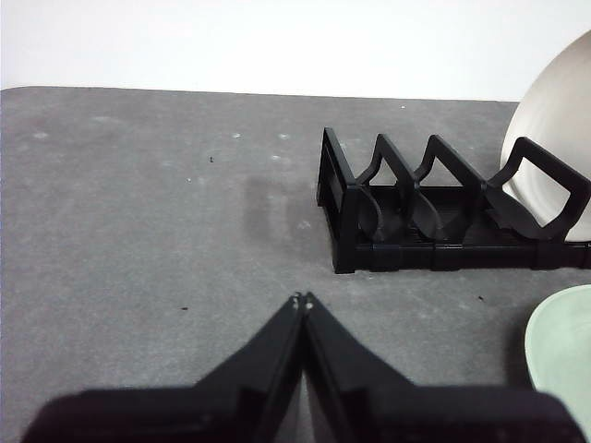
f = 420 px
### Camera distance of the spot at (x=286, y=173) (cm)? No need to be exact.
~47 centimeters

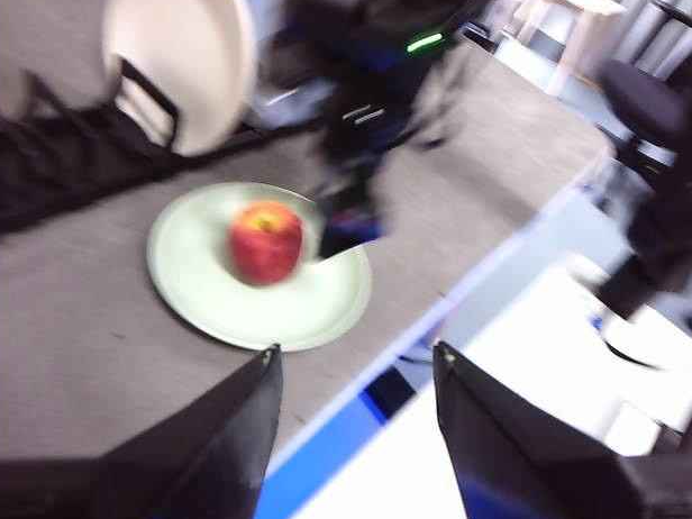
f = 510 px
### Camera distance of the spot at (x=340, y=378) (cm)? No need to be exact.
~45 centimeters

